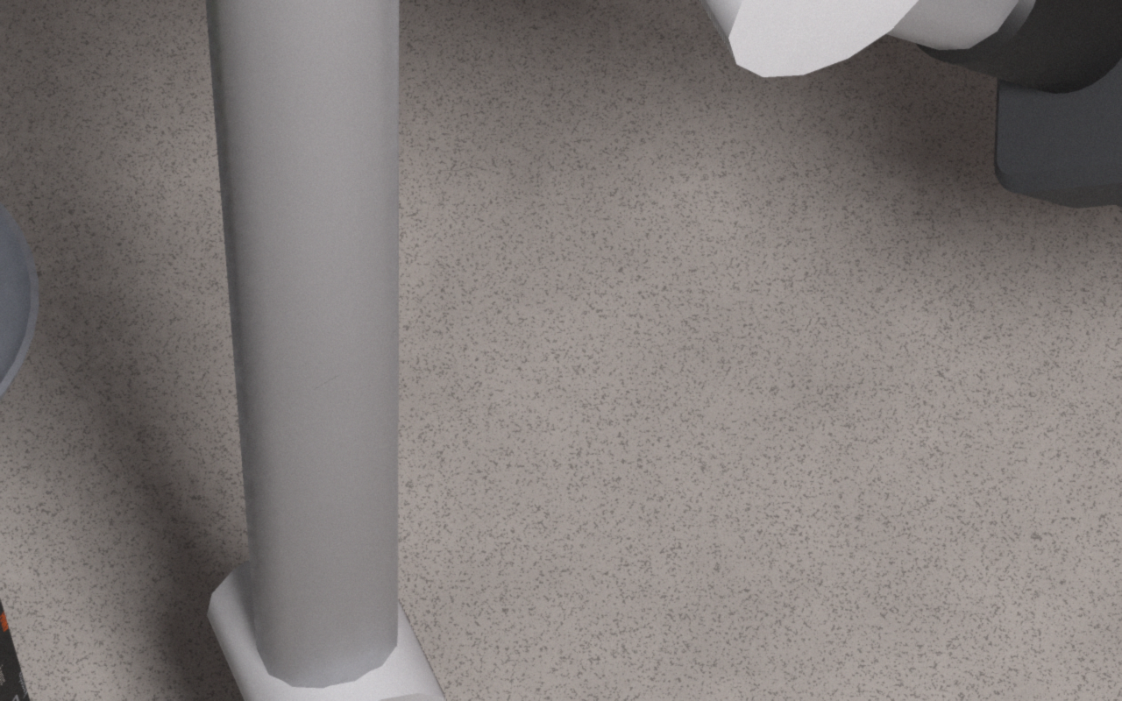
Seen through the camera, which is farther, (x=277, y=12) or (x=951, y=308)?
(x=951, y=308)

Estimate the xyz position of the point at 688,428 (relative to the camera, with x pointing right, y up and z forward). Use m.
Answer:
(0.047, -0.029, 1.221)

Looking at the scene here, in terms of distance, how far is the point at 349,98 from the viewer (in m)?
0.71

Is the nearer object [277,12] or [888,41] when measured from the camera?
[277,12]

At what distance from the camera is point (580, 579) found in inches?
46.79

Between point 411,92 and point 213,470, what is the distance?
0.18m

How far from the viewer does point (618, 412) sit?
1225mm

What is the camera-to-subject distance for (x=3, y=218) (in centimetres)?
122.3

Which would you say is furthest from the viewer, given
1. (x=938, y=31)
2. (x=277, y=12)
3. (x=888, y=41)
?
(x=888, y=41)

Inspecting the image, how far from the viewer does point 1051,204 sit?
1.27m

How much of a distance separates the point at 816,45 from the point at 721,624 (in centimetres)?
43.0

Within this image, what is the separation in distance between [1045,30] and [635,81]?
48.5 cm

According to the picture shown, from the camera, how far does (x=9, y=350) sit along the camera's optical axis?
1213 millimetres

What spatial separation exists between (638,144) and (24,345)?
25.5cm

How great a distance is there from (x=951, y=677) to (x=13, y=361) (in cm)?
35.6

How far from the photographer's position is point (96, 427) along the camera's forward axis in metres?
1.22

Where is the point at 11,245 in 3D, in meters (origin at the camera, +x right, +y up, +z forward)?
(-0.203, 0.039, 1.224)

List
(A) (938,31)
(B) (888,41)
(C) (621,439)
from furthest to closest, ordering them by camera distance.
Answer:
1. (B) (888,41)
2. (C) (621,439)
3. (A) (938,31)

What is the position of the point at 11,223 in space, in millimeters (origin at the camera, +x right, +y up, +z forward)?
(-203, 47, 1221)

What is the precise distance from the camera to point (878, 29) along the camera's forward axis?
0.79m

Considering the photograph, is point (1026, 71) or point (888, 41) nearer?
point (1026, 71)

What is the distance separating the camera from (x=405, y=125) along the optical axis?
1291 mm

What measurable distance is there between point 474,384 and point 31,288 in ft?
0.55
